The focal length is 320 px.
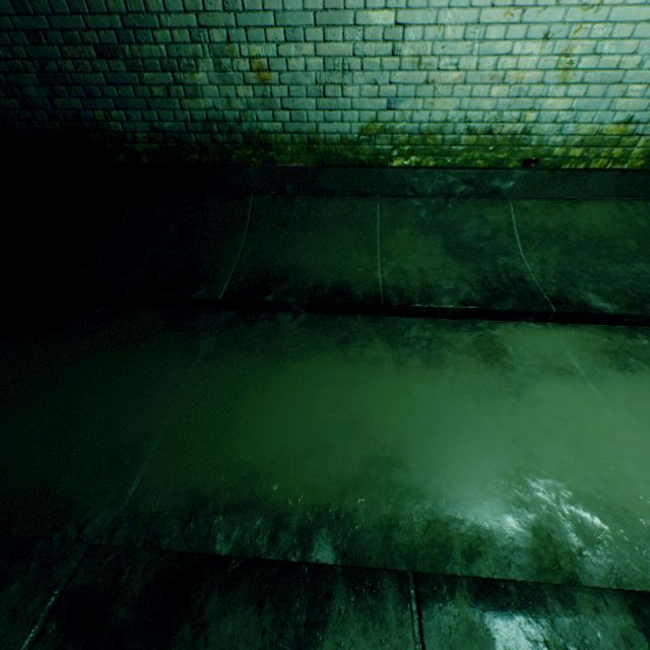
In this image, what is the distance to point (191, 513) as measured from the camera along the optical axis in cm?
147

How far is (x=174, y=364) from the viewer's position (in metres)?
2.17

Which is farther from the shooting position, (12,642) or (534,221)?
(534,221)

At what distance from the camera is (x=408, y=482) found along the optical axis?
1.57 m

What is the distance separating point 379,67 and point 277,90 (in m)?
0.88

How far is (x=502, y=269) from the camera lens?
274 cm

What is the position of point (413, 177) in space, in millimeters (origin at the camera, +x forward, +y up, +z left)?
(3135, 1425, -857)

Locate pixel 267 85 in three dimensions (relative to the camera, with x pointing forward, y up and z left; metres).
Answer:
(2.84, 2.09, 0.50)

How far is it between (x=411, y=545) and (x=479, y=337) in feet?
4.90

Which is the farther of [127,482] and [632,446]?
[632,446]

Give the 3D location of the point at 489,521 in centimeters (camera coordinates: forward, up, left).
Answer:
(144, -87, -73)

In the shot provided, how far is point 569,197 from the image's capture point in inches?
124

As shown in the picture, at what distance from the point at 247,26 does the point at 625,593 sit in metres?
4.00

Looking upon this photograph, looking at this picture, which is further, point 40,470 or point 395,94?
point 395,94

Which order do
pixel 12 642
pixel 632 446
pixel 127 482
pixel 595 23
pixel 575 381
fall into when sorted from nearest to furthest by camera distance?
pixel 12 642 < pixel 127 482 < pixel 632 446 < pixel 575 381 < pixel 595 23

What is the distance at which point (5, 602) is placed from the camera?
3.71 feet

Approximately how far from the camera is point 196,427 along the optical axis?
181cm

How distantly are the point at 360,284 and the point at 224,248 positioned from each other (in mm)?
1322

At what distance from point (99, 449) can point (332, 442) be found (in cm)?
123

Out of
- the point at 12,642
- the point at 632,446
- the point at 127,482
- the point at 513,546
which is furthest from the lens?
the point at 632,446

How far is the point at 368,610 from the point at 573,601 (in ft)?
2.35

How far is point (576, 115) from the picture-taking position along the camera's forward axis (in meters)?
2.81

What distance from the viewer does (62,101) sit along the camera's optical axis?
9.93 feet
